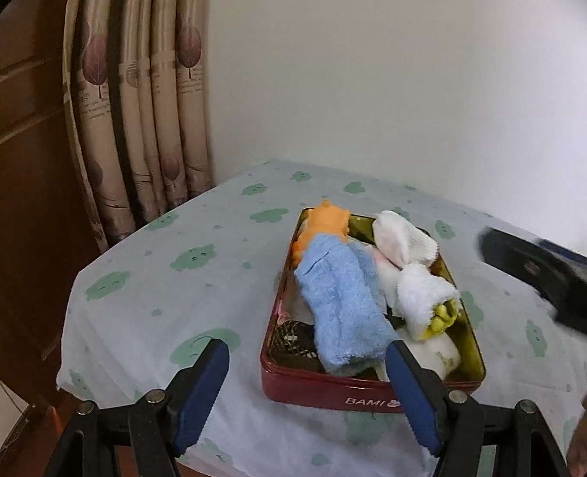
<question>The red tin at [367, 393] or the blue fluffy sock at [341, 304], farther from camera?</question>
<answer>the blue fluffy sock</answer>
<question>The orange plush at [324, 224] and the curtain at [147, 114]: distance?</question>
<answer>62.8 cm</answer>
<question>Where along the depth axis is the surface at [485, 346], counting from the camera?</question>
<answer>22.3 cm</answer>
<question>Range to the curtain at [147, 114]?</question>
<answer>59.1 cm</answer>
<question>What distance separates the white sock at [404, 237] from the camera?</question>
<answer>26.6 cm</answer>
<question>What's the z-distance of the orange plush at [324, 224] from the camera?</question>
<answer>27.6 cm</answer>
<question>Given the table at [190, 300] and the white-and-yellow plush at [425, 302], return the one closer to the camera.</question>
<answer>the white-and-yellow plush</answer>
